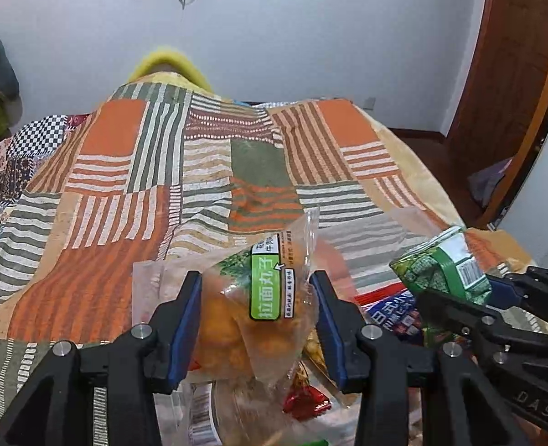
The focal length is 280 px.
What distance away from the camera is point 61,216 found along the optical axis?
0.351 meters

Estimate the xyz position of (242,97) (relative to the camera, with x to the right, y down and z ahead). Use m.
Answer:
(-0.165, -0.681, 1.407)

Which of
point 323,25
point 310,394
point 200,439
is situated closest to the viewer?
point 200,439

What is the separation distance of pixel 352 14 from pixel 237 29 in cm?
65.3

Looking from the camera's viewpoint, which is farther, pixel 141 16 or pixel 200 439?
pixel 141 16

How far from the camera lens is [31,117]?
1.024m

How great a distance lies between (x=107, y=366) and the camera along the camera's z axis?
6.1 cm

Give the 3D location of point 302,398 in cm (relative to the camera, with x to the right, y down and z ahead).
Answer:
(2.0, 11.3, 15.5)

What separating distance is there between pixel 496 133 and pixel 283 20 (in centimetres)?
158.0

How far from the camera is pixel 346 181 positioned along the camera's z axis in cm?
48.7

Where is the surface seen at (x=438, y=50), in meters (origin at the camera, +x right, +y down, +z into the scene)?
(1.179, -1.175, 1.435)

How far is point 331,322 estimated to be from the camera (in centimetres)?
8.2

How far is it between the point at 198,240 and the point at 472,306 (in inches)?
10.81

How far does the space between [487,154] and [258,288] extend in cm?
214.7

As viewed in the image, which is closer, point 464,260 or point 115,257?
point 464,260

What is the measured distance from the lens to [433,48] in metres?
1.413

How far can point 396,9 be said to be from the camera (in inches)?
46.74

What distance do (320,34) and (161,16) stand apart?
0.829 meters

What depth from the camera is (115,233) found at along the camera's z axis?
1.159 feet

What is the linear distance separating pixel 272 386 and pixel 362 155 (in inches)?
19.84

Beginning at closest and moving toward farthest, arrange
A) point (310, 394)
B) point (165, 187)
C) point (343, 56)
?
point (310, 394) → point (165, 187) → point (343, 56)

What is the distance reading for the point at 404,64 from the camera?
58.32 inches

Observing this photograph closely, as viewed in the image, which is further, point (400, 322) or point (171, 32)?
point (171, 32)
